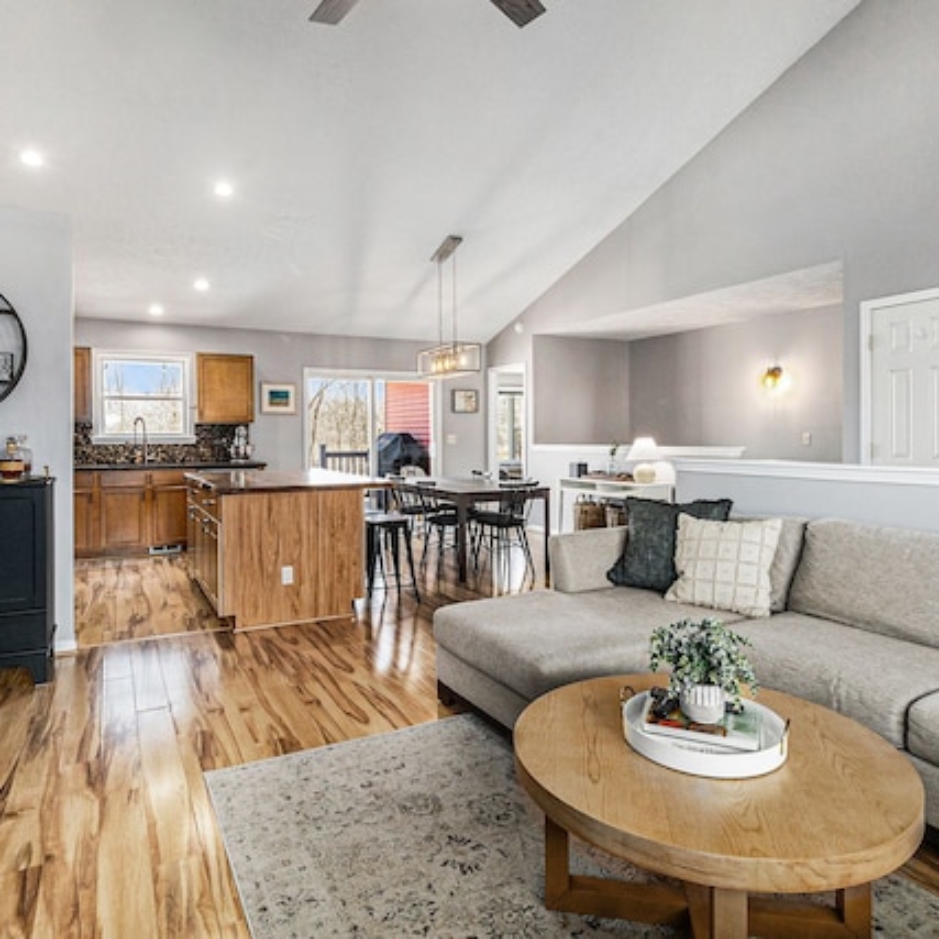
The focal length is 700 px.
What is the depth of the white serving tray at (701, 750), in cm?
160.2
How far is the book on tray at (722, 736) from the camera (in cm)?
168.3
